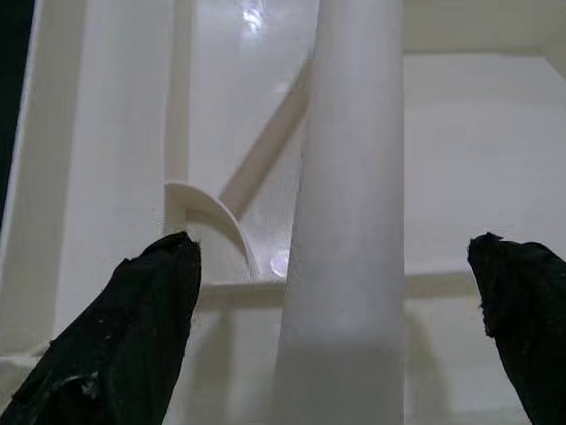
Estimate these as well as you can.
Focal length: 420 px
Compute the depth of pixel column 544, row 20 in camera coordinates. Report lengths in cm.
Maybe 20.5 cm.
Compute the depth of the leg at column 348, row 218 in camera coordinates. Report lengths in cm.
Maybe 9.1 cm.
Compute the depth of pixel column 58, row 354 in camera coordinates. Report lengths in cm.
Maybe 6.5 cm.
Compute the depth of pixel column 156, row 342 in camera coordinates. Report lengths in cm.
Maybe 7.7 cm.
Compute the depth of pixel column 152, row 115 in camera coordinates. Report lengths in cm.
Maybe 19.3 cm.
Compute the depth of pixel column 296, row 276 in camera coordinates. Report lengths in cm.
Maybe 8.8 cm.
